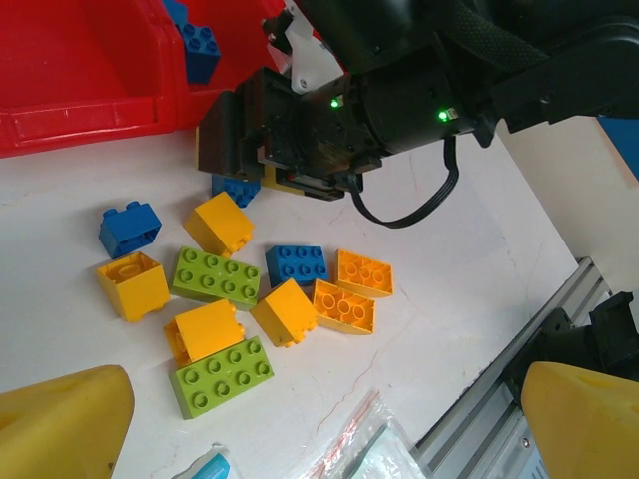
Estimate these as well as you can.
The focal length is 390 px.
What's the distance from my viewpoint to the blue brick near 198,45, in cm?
34.1 centimeters.
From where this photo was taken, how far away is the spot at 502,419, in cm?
42.5 centimeters.
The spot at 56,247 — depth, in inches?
10.1 inches.
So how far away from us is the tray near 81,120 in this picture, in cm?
26.1 centimeters.
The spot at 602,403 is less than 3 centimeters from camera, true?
No.
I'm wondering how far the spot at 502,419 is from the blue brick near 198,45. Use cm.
48.5 centimeters.
